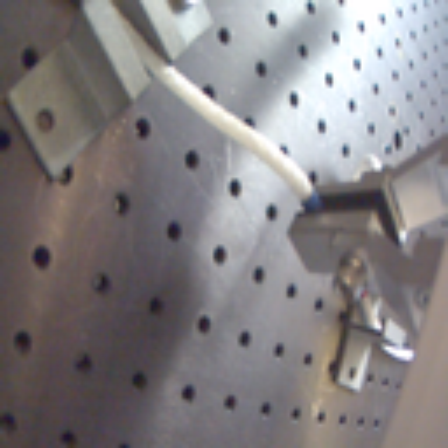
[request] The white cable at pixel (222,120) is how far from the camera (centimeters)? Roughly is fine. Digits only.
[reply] 13
